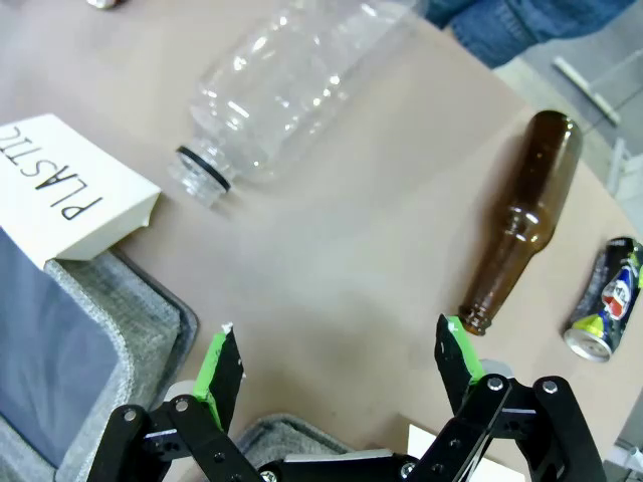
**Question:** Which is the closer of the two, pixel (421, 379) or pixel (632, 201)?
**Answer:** Pixel (421, 379).

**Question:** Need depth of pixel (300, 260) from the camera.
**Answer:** About 252mm.

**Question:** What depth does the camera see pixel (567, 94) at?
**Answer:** About 1292mm.

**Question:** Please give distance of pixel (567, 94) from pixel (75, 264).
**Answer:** About 1822mm.

